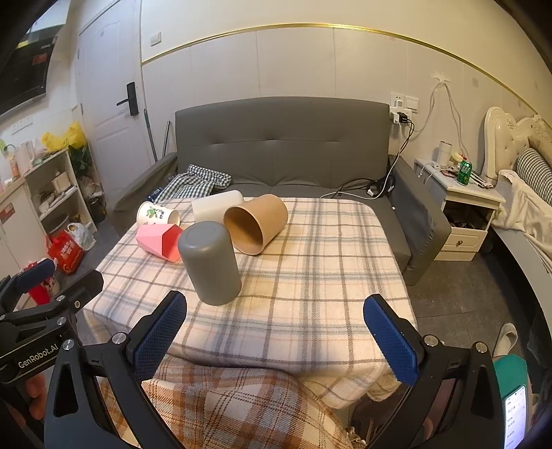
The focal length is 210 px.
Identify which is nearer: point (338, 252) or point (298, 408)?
point (298, 408)

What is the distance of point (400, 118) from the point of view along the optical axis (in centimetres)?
80.7

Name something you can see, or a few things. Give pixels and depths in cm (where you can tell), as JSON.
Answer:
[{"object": "brown paper cup", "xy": [257, 222]}, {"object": "plaid-covered table", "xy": [310, 276], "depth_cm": 31.5}, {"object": "pink faceted cup", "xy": [159, 241], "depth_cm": 31.8}, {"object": "nightstand", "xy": [462, 204]}, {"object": "grey sofa", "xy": [283, 145], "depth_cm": 96.6}, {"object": "printed paper cup", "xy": [157, 214], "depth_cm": 38.7}]

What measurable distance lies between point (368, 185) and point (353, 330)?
2.859 ft

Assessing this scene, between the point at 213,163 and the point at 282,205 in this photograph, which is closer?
the point at 282,205

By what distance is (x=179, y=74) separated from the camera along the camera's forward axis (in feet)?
2.966

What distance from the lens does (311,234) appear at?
40.0 cm

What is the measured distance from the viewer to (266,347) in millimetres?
225

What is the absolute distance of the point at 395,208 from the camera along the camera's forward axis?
0.820 metres

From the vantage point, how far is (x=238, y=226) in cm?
38.6

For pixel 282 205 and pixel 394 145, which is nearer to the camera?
pixel 282 205

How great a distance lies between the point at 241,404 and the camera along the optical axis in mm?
136

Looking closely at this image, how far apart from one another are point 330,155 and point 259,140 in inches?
13.81

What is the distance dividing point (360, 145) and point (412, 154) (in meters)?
0.383

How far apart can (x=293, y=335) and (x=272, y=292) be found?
0.250ft

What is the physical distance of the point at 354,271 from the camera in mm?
318

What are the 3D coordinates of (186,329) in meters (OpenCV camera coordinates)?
(-0.117, 0.128, 0.243)

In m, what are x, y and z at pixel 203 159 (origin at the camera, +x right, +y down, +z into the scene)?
(-0.394, -0.395, 1.071)
